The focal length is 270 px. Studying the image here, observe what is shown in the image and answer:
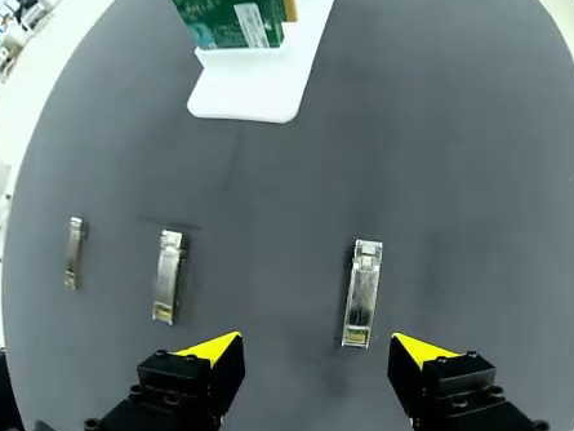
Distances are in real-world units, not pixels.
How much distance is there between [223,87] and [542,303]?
0.270m

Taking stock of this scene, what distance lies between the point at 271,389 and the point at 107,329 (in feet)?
0.435

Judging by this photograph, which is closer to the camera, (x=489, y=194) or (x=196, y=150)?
(x=489, y=194)

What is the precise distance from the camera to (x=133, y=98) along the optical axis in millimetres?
203

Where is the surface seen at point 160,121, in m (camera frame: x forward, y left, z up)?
(0.189, 0.101, 0.074)

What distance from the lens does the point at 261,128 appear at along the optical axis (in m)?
0.171

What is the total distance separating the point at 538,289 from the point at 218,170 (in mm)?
227

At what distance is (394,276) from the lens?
13.7 centimetres

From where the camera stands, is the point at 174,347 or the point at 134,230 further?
the point at 134,230

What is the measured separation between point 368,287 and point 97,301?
198mm

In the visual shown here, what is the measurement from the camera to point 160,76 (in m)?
0.203

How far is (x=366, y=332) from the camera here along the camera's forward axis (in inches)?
5.15

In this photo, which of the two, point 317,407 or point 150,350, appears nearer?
point 317,407

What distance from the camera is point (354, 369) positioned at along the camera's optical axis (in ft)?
0.425

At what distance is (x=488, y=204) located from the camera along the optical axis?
0.135 metres

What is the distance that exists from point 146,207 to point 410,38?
0.240m

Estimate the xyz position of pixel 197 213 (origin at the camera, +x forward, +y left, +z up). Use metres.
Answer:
(0.165, 0.056, 0.002)

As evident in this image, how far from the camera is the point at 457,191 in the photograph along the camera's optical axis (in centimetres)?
14.1

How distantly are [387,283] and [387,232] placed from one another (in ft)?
0.092

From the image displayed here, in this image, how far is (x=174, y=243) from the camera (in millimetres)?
156

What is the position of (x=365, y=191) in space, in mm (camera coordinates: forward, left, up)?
(150, -45, 14)
